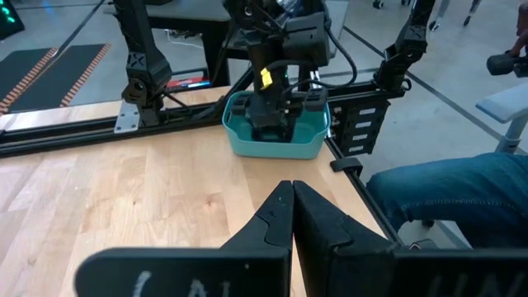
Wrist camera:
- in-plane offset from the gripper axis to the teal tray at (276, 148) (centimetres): right by 0.9 and down by 11.6
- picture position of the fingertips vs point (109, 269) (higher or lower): higher
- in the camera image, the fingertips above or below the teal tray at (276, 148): below
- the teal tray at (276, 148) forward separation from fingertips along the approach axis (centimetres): 38.8
